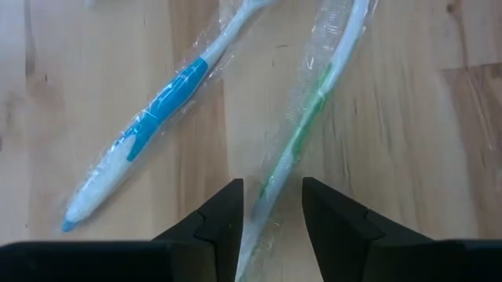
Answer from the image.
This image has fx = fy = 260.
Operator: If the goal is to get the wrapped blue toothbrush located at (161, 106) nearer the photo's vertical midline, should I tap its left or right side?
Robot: left
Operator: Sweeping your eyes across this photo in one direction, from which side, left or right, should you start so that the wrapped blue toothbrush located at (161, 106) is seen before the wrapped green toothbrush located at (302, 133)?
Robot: left
